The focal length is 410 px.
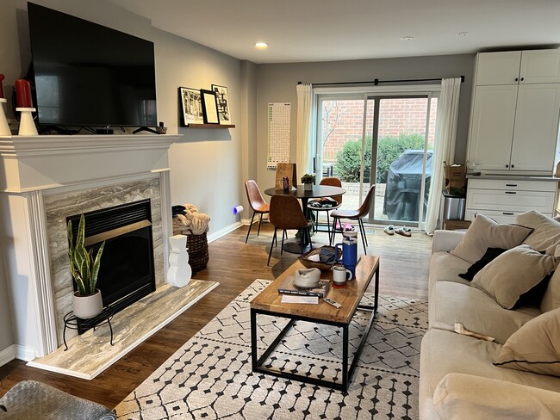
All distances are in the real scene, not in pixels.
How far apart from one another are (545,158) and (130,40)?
4752 mm

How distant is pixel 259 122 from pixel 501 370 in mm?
5365

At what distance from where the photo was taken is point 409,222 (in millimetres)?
6230

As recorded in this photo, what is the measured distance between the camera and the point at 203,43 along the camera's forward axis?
4.90 metres

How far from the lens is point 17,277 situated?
2.56 m

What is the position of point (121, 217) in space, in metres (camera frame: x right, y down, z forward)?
(-1.26, 0.06, 3.29)

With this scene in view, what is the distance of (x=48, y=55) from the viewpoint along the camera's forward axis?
8.61 ft

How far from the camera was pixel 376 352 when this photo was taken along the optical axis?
2.68 m

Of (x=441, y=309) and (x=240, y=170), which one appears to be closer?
(x=441, y=309)

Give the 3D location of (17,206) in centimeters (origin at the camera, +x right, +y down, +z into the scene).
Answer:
(-155, -2, 246)

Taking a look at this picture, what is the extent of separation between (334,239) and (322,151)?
1636mm

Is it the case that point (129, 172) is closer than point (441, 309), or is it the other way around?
point (441, 309)

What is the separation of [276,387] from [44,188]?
183 centimetres

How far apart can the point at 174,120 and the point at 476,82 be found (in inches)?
144

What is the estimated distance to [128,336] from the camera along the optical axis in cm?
287

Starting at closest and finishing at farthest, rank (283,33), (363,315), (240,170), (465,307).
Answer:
(465,307) < (363,315) < (283,33) < (240,170)

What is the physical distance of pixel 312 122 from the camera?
6.28 metres

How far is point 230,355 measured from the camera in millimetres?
2643

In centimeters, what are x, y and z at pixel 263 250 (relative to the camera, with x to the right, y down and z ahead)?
(-21, 49, 507)

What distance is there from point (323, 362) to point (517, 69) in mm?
4311

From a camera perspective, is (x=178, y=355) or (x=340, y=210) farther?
(x=340, y=210)

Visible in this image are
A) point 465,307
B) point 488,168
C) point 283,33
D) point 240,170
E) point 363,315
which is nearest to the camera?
point 465,307

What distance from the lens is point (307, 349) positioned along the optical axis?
2.71 meters
